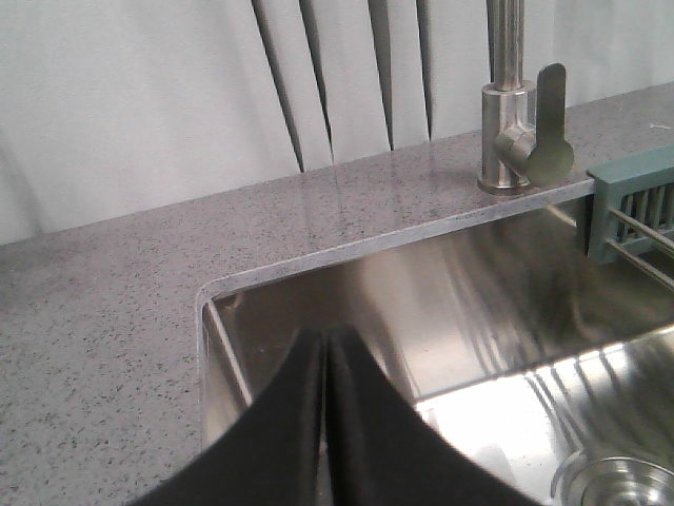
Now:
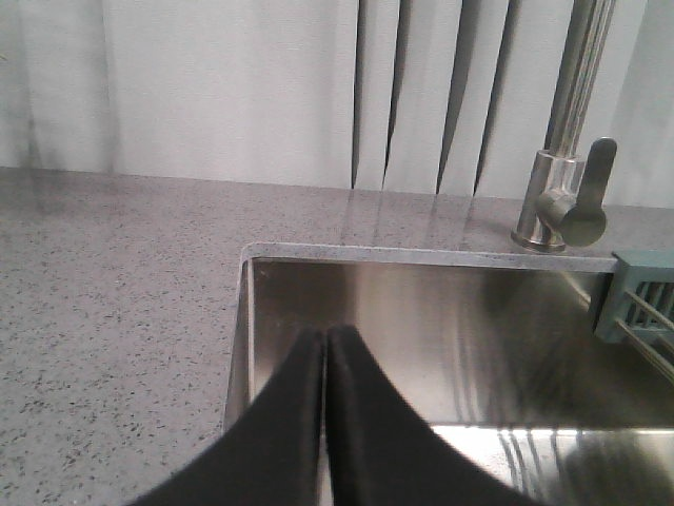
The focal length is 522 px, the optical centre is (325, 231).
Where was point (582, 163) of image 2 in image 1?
[533, 91]
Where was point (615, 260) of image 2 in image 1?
[592, 181]
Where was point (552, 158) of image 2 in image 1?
[499, 95]
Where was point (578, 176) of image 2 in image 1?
[532, 107]
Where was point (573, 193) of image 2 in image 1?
[531, 128]
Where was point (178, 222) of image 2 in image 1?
[122, 281]
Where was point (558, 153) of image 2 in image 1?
[505, 86]
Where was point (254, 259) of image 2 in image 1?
[214, 299]
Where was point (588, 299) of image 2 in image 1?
[574, 225]
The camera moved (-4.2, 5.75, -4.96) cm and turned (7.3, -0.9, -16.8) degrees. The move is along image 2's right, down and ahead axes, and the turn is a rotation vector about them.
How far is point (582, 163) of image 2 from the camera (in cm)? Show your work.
Same point in image 1: (533, 91)
Lens distortion: small
With the camera's turn undone = (533, 91) rotated by (-7.3, 0.9, 16.8) degrees = (560, 224)
Disparity in y = 224 − 163 = 61 px
Pixels from centre = 224 − 231 = -7 px
Depth = (focal length × move down − pixels from centre × move ahead) / disparity = (522 × 5.75 − (-7) × (-4.96)) / 61 = (3001.5 − 34.72) / 61 = 2966.78 / 61 = 48.6 cm
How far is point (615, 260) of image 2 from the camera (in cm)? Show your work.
Same point in image 1: (592, 181)
Lens distortion: small
With the camera's turn undone = (592, 181) rotated by (-7.3, 0.9, 16.8) degrees = (597, 328)
Disparity in y = 328 − 260 = 68 px
Pixels from centre = 328 − 231 = 97 px
Depth = (focal length × move down − pixels from centre × move ahead) / disparity = (522 × 5.75 − 97 × (-4.96)) / 68 = (3001.5 − (-481.12)) / 68 = 3482.62 / 68 = 51.2 cm
